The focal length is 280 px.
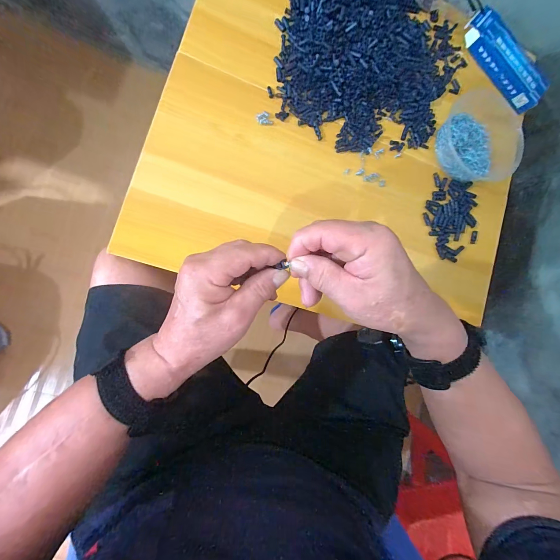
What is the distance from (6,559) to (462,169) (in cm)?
64.8

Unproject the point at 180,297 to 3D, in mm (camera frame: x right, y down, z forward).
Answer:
(-75, 13, 213)

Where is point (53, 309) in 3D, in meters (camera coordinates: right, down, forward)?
(-0.671, 0.088, 0.844)

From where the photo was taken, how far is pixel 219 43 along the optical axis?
398 mm

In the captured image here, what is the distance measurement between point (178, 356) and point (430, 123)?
20.33 inches

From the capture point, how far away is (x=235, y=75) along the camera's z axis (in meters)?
0.40

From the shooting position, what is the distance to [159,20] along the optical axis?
67.8 cm

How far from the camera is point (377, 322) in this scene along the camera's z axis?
0.21 m

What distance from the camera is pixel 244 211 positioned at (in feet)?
1.28

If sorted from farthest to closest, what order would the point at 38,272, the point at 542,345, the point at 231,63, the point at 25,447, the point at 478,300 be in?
the point at 38,272 > the point at 542,345 > the point at 478,300 > the point at 231,63 > the point at 25,447

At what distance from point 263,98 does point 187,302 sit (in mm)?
348

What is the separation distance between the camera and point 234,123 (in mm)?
392

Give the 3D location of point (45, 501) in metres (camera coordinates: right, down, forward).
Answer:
(-0.161, 0.152, 0.196)

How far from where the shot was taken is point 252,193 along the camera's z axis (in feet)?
1.29

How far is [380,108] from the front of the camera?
0.44 m

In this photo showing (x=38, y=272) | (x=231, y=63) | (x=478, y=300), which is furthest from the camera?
(x=38, y=272)

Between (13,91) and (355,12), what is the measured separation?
958 millimetres

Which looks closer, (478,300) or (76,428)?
(76,428)

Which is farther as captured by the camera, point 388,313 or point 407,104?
point 407,104

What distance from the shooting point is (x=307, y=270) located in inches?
8.67

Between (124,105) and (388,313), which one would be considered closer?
(388,313)

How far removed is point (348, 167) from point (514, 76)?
342 millimetres

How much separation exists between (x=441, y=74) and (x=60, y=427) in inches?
26.55
